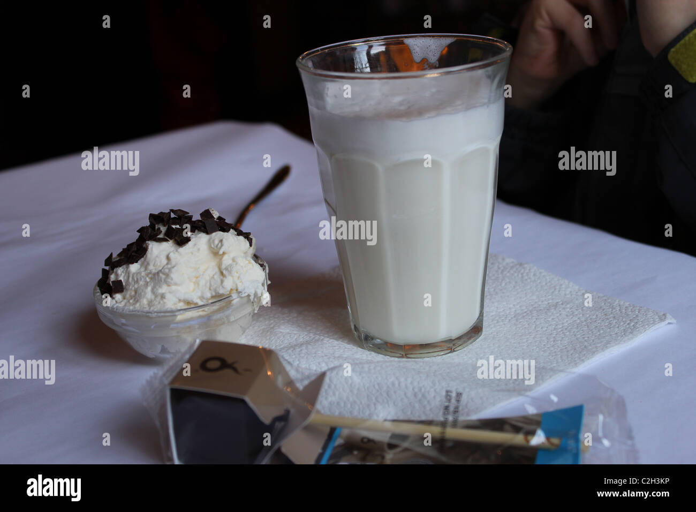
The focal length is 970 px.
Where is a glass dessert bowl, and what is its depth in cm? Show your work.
Pixel: (183, 322)
Opposite edges: (106, 324), (266, 303)
Apparent size = sqrt((266 - 106)^2 + (324 - 303)^2) = 161 px
Real size: about 6.9 cm
Depth = focal length * real size / apparent size = 970 * 6.9 / 161 = 41.6 cm
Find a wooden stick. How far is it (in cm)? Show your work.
Pixel: (435, 431)
Opposite edges: (312, 419), (585, 450)
Apparent size = sqrt((585 - 312)^2 + (450 - 419)^2) = 275 px
Real size: about 10.0 cm
Depth = focal length * real size / apparent size = 970 * 10.0 / 275 = 35.3 cm
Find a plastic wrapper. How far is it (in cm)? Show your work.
Pixel: (431, 428)
Opposite edges: (156, 421), (629, 428)
Apparent size = sqrt((629 - 156)^2 + (428 - 421)^2) = 473 px
Real size: about 17.2 cm
Depth = focal length * real size / apparent size = 970 * 17.2 / 473 = 35.3 cm
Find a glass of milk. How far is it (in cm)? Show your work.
Pixel: (410, 182)
Opposite edges: (402, 37), (416, 354)
Apparent size = sqrt((416 - 402)^2 + (354 - 37)^2) = 317 px
Real size: about 13.4 cm
Depth = focal length * real size / apparent size = 970 * 13.4 / 317 = 41.0 cm
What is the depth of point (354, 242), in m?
0.42
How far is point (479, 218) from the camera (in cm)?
42.0
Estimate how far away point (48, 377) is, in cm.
42.0
